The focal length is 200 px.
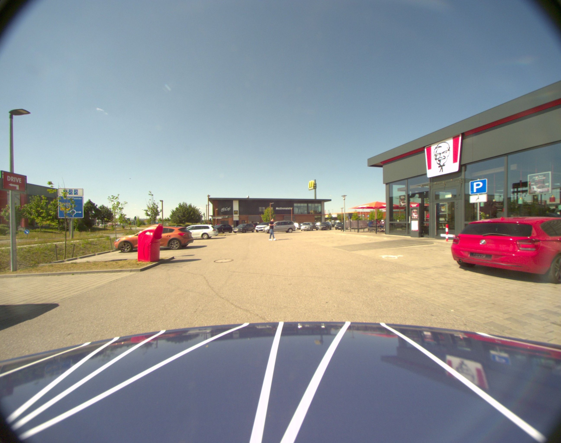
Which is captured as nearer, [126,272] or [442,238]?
[126,272]

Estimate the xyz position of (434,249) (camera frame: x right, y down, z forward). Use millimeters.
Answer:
(7385, 1268, 9512)

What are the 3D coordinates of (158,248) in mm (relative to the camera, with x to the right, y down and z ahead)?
(-5014, 1009, 8006)

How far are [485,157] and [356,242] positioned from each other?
752 centimetres

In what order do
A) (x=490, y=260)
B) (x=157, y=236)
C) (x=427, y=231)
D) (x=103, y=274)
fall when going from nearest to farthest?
(x=490, y=260), (x=103, y=274), (x=157, y=236), (x=427, y=231)

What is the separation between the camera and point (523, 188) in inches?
368

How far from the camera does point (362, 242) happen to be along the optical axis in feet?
42.7

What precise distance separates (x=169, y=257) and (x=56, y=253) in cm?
1360

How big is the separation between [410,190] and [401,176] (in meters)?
1.15

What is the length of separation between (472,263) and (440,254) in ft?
12.2

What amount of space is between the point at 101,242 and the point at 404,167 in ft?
97.0

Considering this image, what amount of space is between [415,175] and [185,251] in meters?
15.5

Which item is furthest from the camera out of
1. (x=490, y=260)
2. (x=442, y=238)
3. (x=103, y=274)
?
(x=442, y=238)

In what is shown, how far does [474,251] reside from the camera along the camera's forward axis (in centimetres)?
488

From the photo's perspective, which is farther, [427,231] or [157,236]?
[427,231]

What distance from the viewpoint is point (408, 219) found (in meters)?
13.7

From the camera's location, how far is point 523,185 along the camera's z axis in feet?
30.6

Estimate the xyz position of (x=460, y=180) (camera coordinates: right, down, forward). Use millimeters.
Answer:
(9638, -2349, 10593)

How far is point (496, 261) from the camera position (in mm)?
4443

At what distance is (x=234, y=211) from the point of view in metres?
62.6

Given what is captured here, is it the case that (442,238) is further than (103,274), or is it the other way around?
(442,238)

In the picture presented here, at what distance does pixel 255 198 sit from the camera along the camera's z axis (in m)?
62.5

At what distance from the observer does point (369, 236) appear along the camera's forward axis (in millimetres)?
15301
